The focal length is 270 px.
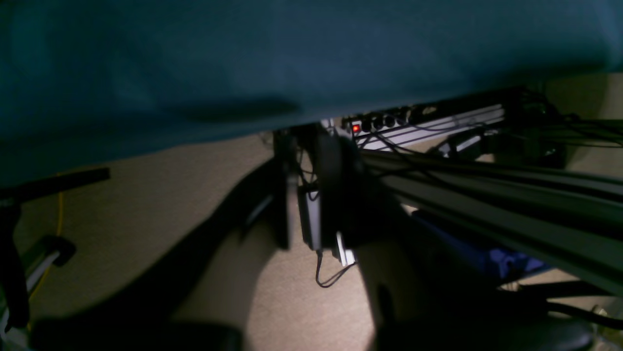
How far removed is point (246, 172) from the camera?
2.991 ft

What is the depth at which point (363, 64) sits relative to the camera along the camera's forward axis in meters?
0.115

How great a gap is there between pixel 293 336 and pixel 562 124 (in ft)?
4.012

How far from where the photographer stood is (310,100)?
11.7 cm

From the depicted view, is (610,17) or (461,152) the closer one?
(610,17)

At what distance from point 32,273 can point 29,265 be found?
2.8cm

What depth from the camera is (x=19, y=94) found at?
9.2 centimetres

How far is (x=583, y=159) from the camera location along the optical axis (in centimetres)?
101.6

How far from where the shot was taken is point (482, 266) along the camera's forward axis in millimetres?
242

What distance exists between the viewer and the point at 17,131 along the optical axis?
95mm

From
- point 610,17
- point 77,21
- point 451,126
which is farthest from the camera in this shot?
point 451,126

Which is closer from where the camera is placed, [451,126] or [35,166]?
[35,166]

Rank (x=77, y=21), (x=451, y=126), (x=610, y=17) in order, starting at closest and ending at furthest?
1. (x=77, y=21)
2. (x=610, y=17)
3. (x=451, y=126)

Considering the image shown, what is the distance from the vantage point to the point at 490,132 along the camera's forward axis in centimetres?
95.3

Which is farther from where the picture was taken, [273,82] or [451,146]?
[451,146]

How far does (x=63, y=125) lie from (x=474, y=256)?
11.82 inches

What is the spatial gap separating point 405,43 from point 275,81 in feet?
0.198

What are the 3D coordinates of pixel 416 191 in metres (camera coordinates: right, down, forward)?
(0.135, 0.017, 0.357)

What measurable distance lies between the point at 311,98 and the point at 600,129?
1.112m

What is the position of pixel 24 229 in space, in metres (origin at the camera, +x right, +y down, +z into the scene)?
(-0.908, 0.158, 0.801)

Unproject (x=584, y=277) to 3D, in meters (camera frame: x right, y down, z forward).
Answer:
(0.187, 0.069, 0.180)

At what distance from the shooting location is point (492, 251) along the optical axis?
240mm

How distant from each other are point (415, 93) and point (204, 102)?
0.100m
